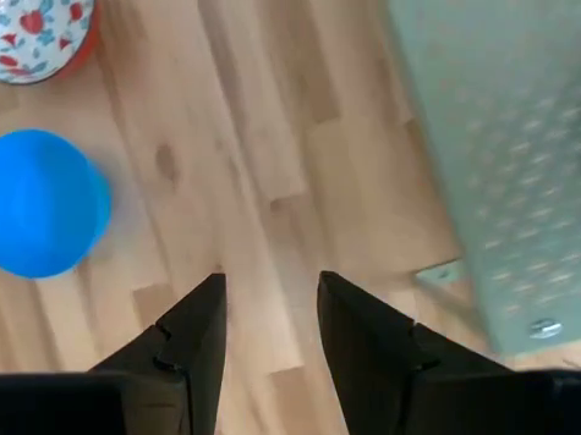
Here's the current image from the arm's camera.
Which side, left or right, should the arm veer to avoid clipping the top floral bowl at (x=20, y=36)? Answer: Right.
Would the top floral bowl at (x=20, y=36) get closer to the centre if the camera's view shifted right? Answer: No.
